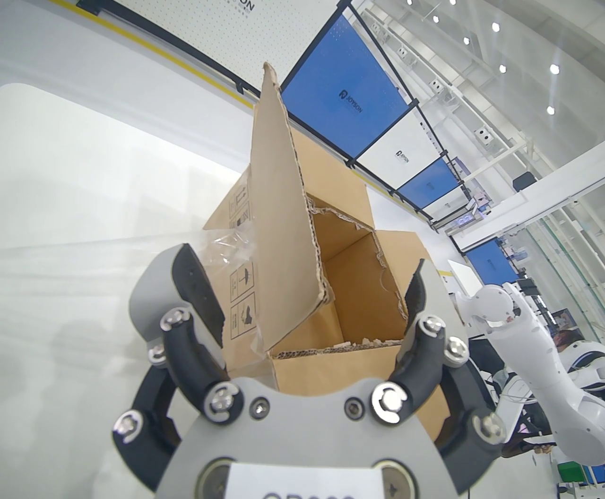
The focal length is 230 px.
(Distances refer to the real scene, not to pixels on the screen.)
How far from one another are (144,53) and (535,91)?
7.932m

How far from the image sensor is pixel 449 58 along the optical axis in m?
5.608

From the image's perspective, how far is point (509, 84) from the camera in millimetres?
5297

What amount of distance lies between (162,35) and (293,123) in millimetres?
1365

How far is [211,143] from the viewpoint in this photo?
153.2 cm

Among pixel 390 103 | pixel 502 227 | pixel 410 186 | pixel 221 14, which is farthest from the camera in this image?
pixel 502 227

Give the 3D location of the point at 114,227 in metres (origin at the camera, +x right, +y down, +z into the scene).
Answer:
(-0.262, -0.029, 0.293)

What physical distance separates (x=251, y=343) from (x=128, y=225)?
0.261 meters

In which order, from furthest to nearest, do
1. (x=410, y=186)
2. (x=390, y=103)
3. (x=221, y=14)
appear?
(x=410, y=186), (x=390, y=103), (x=221, y=14)

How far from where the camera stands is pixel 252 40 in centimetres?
177.4

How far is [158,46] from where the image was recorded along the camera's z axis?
1.619m

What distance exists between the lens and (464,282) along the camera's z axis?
151.0 centimetres

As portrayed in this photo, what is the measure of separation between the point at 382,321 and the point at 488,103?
26.276 feet

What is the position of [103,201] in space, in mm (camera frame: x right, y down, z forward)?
(-283, -67, 298)

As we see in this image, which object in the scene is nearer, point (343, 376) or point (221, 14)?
point (343, 376)

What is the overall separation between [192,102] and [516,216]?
276.17 inches

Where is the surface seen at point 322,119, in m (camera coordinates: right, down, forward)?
(0.158, -1.513, 2.602)

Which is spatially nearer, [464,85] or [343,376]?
[343,376]

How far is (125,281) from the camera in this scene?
0.891 feet

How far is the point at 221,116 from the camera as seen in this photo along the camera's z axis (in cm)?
176.8

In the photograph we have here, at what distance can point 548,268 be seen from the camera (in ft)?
17.850

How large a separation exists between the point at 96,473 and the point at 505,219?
292.94 inches

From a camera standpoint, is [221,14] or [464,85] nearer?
[221,14]
